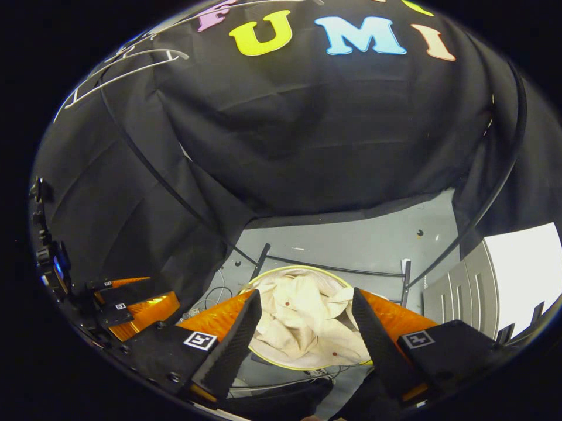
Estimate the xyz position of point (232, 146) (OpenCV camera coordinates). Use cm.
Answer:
(-25.7, -36.6, 87.9)

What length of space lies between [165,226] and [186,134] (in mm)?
554

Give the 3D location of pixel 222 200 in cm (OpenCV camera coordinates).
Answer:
(-36.0, -7.2, 111.1)

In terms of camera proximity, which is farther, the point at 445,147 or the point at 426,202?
the point at 426,202

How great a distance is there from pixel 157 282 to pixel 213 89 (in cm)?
119.5

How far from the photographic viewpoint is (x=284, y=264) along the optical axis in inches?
41.22

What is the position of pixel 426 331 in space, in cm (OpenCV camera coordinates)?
(6.8, 6.8, 5.0)

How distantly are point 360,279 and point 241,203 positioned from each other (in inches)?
33.89

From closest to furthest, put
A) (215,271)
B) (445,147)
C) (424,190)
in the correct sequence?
1. (445,147)
2. (424,190)
3. (215,271)

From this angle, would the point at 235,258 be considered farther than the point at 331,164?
Yes

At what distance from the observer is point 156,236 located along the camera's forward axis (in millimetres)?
815

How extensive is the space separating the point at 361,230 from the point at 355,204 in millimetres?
182

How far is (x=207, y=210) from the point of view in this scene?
1.09 m

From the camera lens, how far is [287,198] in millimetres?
1112

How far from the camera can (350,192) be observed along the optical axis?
1003 mm

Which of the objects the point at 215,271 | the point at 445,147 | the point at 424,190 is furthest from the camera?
the point at 215,271

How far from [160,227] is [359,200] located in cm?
113.7

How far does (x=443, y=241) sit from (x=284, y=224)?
3.330ft

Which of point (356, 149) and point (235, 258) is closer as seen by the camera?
point (356, 149)

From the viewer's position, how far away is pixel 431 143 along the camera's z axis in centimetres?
65.2

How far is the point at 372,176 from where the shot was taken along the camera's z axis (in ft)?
2.93

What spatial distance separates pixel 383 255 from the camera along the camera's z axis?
0.86 metres

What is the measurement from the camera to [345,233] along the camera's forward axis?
1.05m
